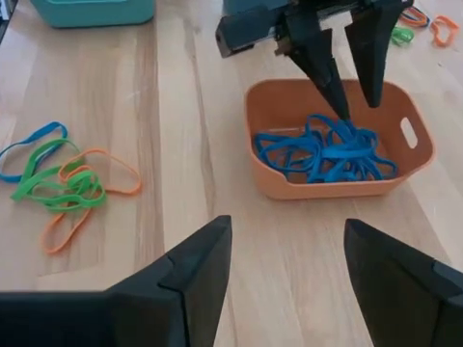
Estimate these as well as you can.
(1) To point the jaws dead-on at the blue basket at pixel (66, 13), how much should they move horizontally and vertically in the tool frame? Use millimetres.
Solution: Left: 249 millimetres, up: 108 millimetres.
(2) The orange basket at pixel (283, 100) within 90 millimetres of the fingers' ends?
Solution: No.
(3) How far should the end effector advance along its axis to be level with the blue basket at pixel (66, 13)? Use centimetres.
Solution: 33 centimetres.
